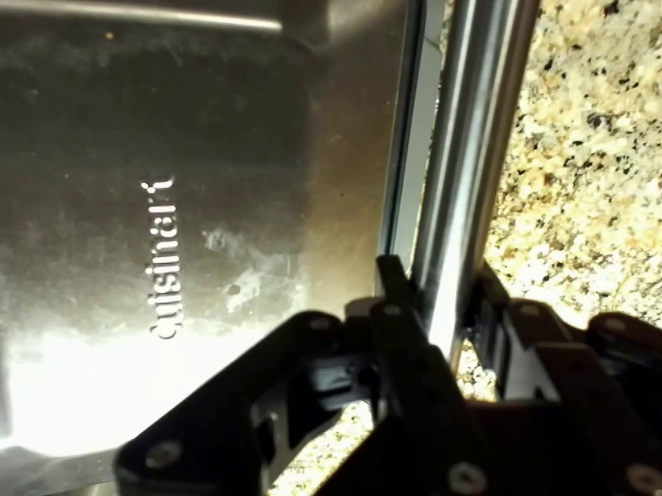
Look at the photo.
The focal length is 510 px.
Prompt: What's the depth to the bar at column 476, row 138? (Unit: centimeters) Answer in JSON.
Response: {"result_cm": 13.0}

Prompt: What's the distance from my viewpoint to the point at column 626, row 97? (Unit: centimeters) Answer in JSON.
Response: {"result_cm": 39.8}

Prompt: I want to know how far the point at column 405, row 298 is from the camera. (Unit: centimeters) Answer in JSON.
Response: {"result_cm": 13.6}

